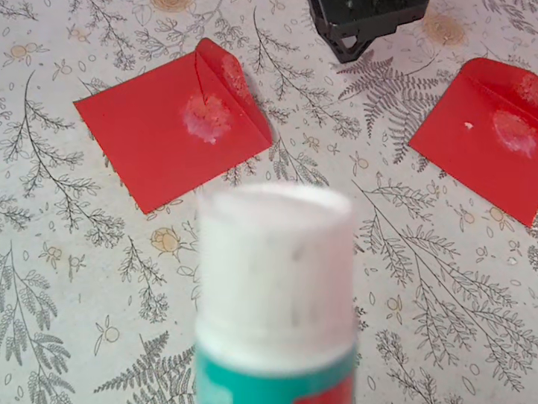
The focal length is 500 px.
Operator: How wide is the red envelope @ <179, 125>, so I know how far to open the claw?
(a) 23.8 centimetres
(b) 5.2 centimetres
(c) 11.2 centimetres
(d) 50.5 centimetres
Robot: (c) 11.2 centimetres
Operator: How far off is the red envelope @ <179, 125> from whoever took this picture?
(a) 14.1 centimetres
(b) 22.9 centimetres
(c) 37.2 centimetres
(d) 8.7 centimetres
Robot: (c) 37.2 centimetres
